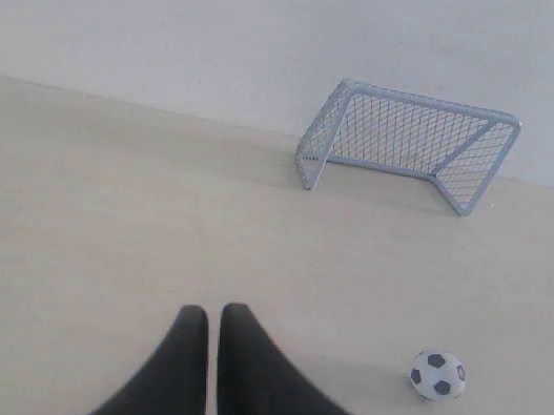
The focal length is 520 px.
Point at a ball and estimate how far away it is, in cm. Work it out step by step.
Pixel: (438, 372)
Edge pixels: (437, 350), (437, 399)
Size in pixels = 399 - 350 = 49 px
Real size ~ 3.2 cm
Depth = focal length * real size / size in pixels = 520 * 3.2 / 49 = 34.0 cm
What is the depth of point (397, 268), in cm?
49.1
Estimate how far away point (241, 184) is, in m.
0.56
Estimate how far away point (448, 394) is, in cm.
34.3
